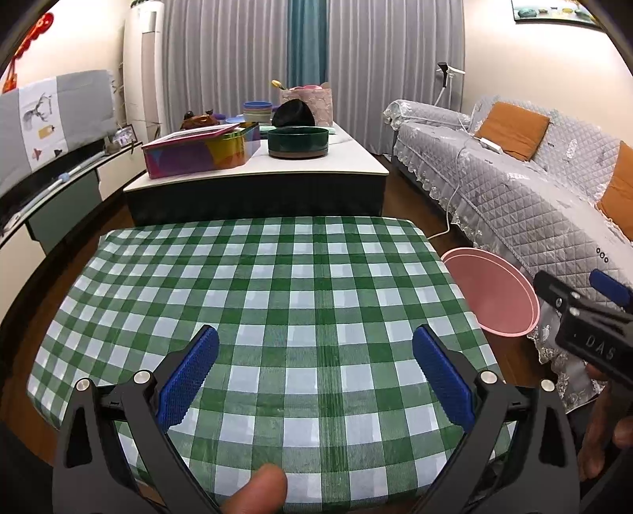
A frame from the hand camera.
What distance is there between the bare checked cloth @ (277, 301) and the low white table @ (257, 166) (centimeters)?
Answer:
approx 29.1 cm
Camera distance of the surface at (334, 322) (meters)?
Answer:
About 0.288 m.
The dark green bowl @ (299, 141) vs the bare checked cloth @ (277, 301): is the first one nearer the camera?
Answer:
no
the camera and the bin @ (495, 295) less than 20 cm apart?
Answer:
no
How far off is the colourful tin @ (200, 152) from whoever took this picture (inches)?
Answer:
Its depth is about 16.7 in.
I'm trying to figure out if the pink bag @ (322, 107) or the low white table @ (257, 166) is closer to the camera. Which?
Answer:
The low white table is closer to the camera.
